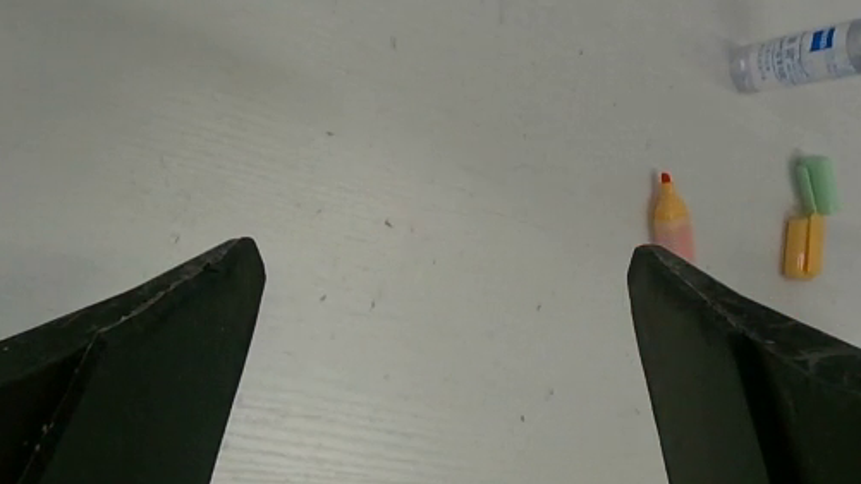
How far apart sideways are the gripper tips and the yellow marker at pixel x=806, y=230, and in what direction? Right 9.1 inches.
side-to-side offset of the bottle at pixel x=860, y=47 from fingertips Right 8.6 inches.
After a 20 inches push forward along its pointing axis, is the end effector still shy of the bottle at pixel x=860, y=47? No.
